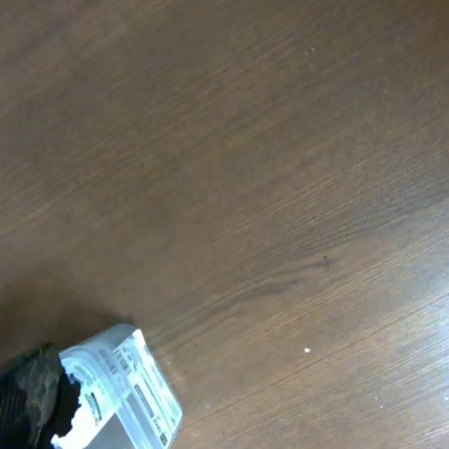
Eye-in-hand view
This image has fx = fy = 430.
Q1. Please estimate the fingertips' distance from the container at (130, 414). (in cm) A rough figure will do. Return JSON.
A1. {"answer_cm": 27}

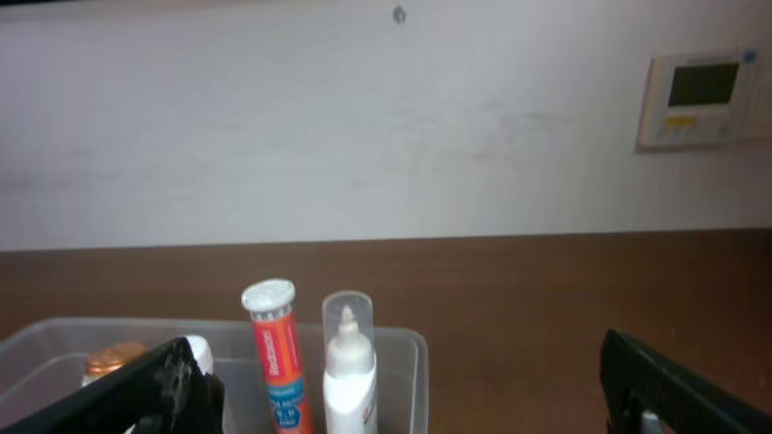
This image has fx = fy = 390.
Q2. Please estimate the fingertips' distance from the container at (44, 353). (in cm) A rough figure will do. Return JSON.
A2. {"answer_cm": 36}

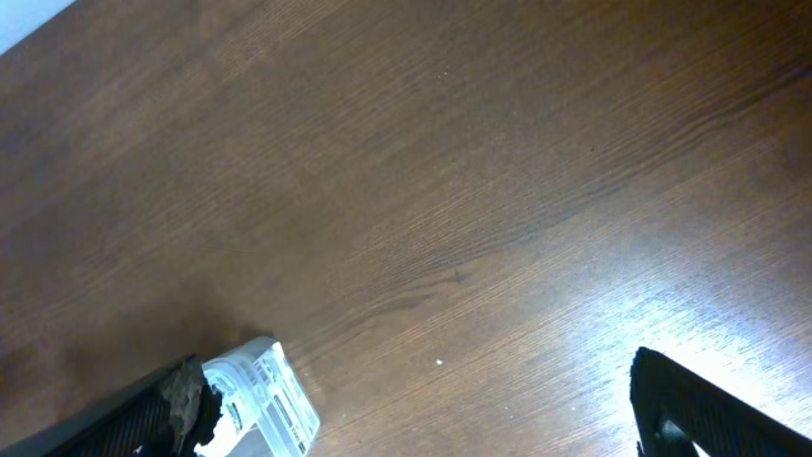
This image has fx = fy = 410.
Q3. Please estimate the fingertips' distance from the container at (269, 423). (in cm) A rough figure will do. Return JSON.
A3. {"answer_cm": 27}

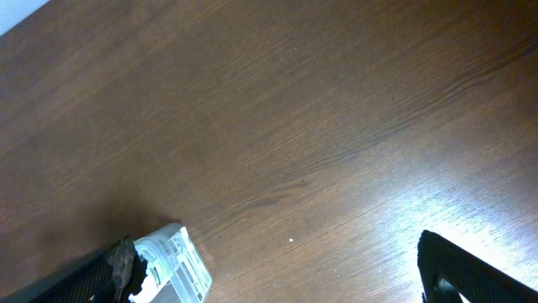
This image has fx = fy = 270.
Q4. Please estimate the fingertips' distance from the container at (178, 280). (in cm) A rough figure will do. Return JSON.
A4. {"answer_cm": 27}

